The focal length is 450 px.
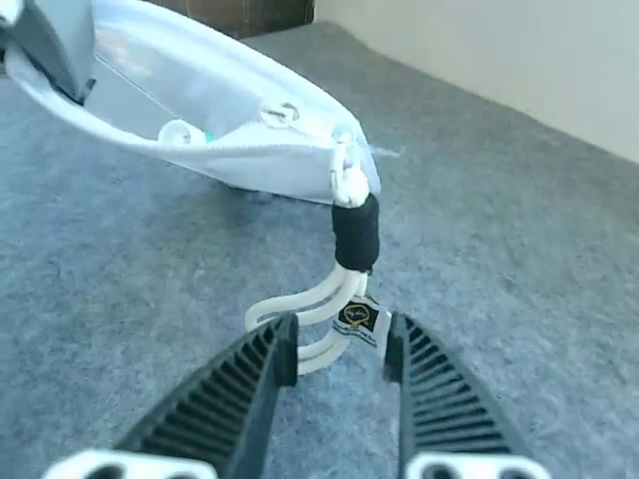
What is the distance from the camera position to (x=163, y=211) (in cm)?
31.6

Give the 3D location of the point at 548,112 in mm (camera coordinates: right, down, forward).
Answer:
(220, -130, 459)

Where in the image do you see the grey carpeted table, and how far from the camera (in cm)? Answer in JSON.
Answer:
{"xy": [519, 250], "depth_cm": 30.5}

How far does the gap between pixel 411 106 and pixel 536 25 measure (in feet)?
0.45

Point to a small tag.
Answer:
(358,317)

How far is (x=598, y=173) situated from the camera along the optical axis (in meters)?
0.39

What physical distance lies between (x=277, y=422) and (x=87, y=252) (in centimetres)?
16.6

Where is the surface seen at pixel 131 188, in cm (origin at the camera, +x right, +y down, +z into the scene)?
(-14.9, -3.9, 33.6)

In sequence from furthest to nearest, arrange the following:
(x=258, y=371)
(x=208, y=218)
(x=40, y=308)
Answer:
(x=208, y=218), (x=40, y=308), (x=258, y=371)

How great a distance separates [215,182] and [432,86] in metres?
0.30

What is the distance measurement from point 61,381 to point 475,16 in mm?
497

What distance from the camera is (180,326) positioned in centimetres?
24.1

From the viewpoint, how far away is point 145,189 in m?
0.34

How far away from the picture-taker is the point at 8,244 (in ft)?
0.93

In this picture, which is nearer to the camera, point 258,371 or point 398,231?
point 258,371

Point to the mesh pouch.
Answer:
(231, 150)

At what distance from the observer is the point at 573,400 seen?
0.22m

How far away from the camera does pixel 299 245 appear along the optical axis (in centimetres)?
29.7

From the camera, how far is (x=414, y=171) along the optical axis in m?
0.38

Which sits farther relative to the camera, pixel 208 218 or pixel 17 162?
pixel 17 162
